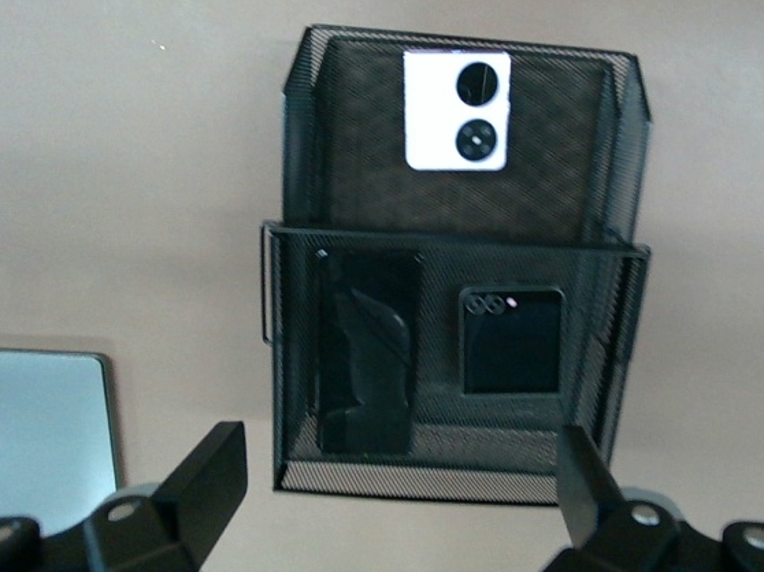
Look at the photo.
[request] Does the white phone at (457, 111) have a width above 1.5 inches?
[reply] yes
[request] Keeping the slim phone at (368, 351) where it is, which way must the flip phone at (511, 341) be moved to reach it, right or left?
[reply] left
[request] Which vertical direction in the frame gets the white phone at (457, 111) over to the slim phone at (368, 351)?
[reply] down
